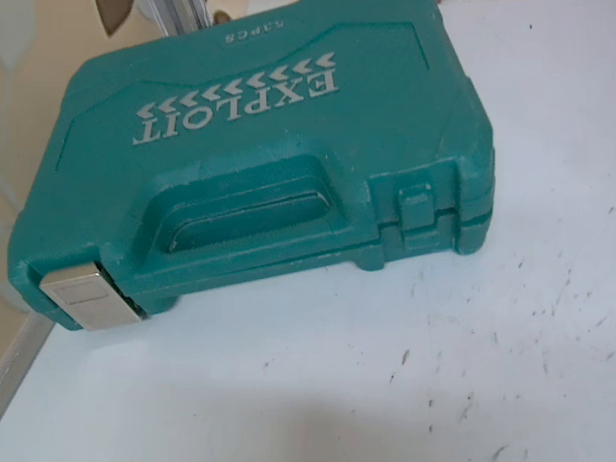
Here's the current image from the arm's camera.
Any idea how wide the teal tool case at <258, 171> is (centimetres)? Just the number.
23.3
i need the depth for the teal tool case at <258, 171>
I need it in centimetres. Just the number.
23.8
